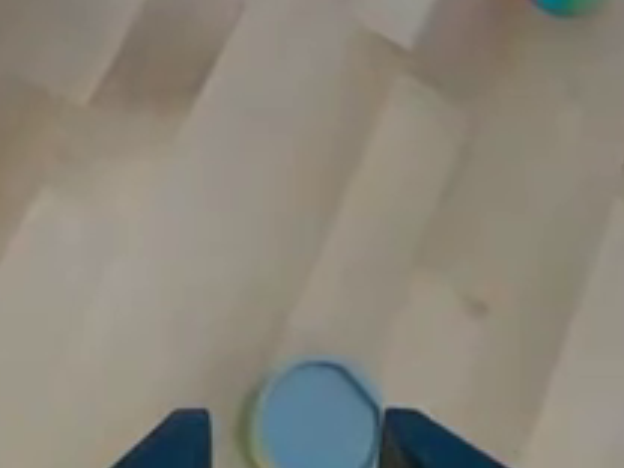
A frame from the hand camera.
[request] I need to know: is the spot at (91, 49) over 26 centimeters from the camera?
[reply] Yes.
